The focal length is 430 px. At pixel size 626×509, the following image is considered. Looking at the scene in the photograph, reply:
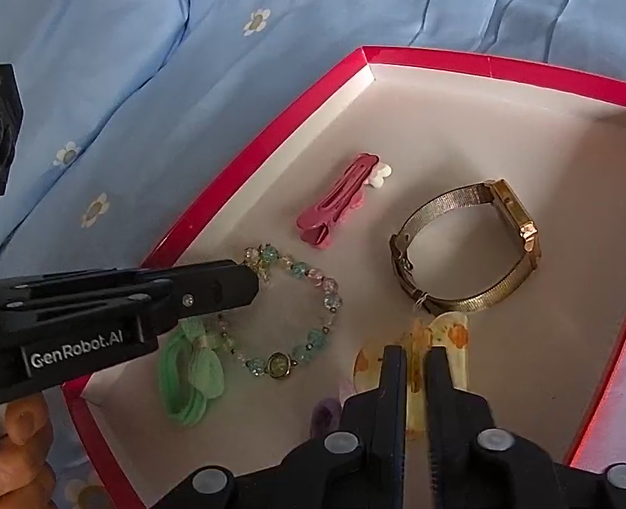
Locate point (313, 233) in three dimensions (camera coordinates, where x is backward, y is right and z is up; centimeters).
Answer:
(-20.9, 0.0, 1.0)

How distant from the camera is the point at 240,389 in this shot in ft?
0.59

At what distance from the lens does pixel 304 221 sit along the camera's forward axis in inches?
7.95

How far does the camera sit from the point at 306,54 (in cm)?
39.4

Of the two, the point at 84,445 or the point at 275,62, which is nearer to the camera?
the point at 84,445

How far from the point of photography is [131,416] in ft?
0.65

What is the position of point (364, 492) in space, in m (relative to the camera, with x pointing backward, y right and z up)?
(-0.070, 0.007, -0.044)

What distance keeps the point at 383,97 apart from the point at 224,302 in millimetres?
167

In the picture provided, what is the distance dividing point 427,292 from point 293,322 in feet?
0.20

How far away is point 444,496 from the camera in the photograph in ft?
0.22

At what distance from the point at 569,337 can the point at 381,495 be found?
9.9 centimetres

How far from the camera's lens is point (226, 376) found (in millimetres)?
187

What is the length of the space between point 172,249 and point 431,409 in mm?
176

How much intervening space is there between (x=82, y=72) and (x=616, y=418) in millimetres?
764

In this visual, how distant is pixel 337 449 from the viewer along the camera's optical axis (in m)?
0.08

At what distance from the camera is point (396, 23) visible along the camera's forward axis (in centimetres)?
36.0

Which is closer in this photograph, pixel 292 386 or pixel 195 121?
pixel 292 386

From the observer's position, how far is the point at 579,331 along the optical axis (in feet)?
0.41

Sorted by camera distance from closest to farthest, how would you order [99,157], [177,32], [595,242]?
[595,242], [99,157], [177,32]

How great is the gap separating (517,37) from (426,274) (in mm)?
212

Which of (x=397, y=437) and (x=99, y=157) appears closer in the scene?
(x=397, y=437)

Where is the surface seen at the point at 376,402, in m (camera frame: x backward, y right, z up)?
(-0.093, 0.014, -0.034)

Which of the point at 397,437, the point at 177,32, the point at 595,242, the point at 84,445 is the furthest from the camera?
the point at 177,32
